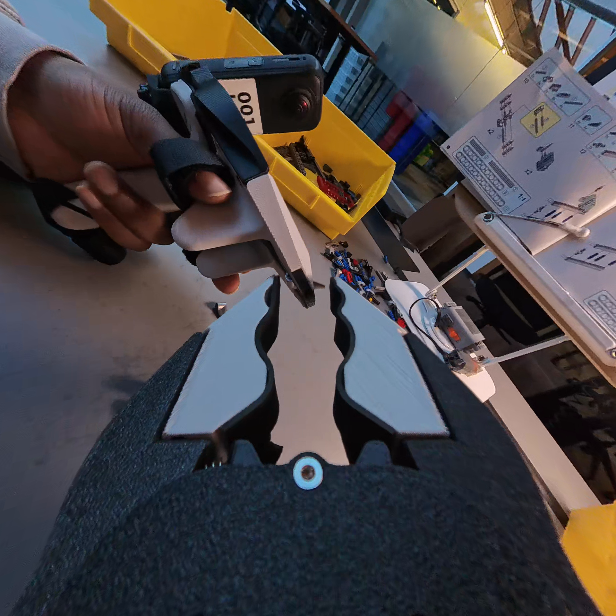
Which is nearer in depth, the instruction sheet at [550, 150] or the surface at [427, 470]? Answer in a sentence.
The surface at [427, 470] is closest.

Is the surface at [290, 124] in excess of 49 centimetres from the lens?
no

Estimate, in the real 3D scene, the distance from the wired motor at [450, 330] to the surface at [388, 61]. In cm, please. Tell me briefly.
Roughly 568.6 centimetres in a straight line.

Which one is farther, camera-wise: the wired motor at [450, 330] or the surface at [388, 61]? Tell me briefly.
The surface at [388, 61], I'd say.

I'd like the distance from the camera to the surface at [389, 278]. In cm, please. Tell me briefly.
Looks like 46.1 centimetres.

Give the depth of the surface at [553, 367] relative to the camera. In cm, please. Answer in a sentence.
I'd estimate 339.8 centimetres.

